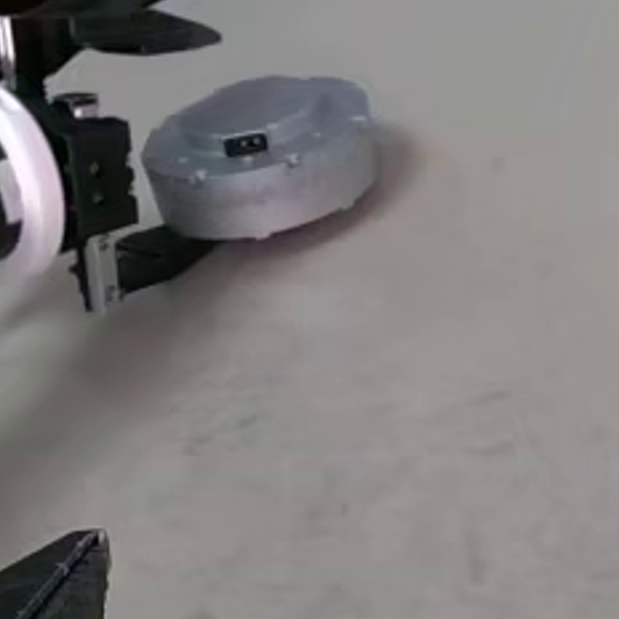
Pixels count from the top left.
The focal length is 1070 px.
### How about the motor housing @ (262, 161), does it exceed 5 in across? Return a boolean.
False

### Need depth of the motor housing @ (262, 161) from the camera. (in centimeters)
37.4 cm.

